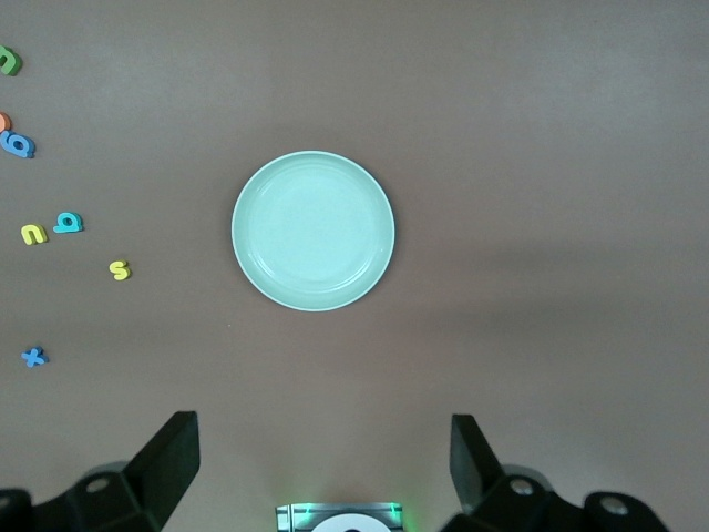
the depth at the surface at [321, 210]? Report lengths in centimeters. 53.5 centimeters
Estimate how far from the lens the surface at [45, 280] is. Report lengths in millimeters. 559 millimeters
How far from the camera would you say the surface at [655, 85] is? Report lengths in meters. 0.510 meters
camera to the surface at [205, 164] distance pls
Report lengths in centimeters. 52.4 centimeters
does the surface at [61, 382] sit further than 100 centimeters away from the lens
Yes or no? no
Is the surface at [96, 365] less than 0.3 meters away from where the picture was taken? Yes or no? no
